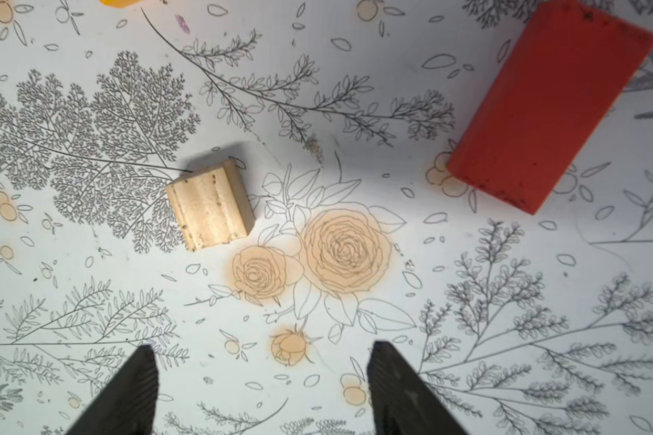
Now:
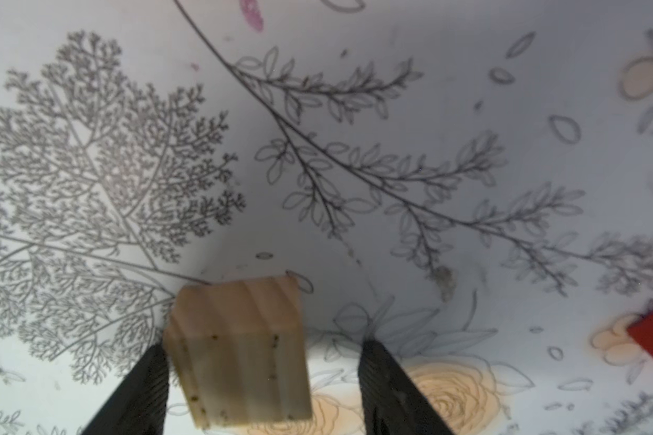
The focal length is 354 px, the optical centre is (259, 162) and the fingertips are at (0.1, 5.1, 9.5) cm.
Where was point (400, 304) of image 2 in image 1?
[295, 168]
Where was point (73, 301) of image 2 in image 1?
[130, 194]
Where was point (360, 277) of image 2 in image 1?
[268, 153]
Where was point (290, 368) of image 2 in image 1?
[225, 196]
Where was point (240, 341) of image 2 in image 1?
[198, 181]
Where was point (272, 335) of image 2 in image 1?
[212, 175]
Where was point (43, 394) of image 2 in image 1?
[121, 264]
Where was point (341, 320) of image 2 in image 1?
[266, 186]
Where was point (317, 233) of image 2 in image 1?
[238, 129]
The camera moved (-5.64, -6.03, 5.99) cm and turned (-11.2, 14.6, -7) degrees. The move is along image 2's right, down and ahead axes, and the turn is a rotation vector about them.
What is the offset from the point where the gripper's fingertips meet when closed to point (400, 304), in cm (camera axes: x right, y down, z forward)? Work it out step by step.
Same point in image 1: (295, 168)
Lens distortion: small
Corrected for the turn = (295, 168) rotated by (11.2, -14.6, 7) degrees = (207, 97)
Parallax in y = 97 - 304 = -207 px
Pixels from centre = 97 - 162 = -65 px
Depth = (focal length * move down - pixels from centre * move ahead) / parallax = (354 * (-6.03) - (-65) * 5.99) / (-207) = (-2134.62 - (-389.35)) / (-207) = -1745.27 / (-207) = 8.4 cm
Right of the camera ~ 3.3 cm
Down from the camera ~ 3.1 cm
From the fingertips = (right, down, depth) - fingertips = (3.3, 3.1, 8.4) - (0.1, 5.1, 9.5) = (3.2, -2.0, -1.1) cm
Would closing now pinch that exact spot? no
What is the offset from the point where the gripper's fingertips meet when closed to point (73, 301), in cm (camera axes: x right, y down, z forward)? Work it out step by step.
Same point in image 1: (130, 194)
Lens distortion: small
Corrected for the turn = (130, 194) rotated by (11.2, -14.6, 7) degrees = (14, 99)
Parallax in y = 99 - 301 = -202 px
Pixels from centre = 99 - 162 = -63 px
Depth = (focal length * move down - pixels from centre * move ahead) / parallax = (354 * (-6.03) - (-63) * 5.99) / (-202) = (-2134.62 - (-377.37)) / (-202) = -1757.25 / (-202) = 8.7 cm
Right of the camera ~ -4.6 cm
Down from the camera ~ 3.2 cm
From the fingertips = (right, down, depth) - fingertips = (-4.6, 3.2, 8.7) - (0.1, 5.1, 9.5) = (-4.7, -1.9, -0.8) cm
Would closing now pinch that exact spot? no
